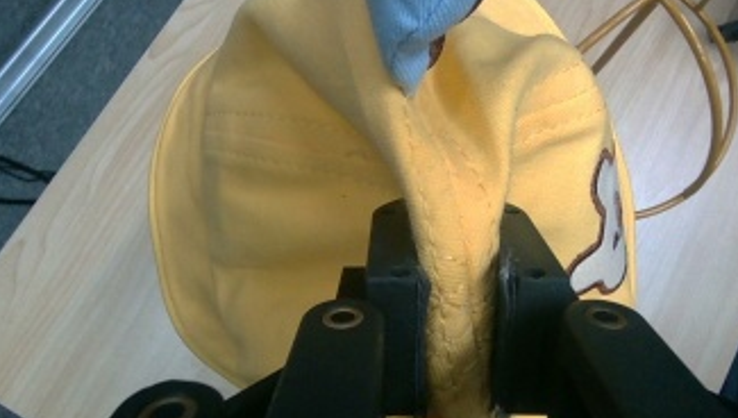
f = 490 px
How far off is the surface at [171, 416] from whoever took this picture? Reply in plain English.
From the lens, the surface at [171, 416] is about 61 millimeters away.

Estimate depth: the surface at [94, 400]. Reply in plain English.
Looking through the camera, the surface at [94, 400] is about 418 millimeters away.

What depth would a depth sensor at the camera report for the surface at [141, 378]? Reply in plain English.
In this image, the depth of the surface at [141, 378] is roughly 420 millimeters.

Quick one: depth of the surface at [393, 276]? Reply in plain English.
From the lens, the surface at [393, 276] is about 80 millimeters away.

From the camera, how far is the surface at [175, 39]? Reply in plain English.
The distance between the lens and the surface at [175, 39] is 485 millimeters.

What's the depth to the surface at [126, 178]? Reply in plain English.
The surface at [126, 178] sits 458 millimeters from the camera.

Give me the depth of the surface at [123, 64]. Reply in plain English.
In this image, the depth of the surface at [123, 64] is roughly 1174 millimeters.

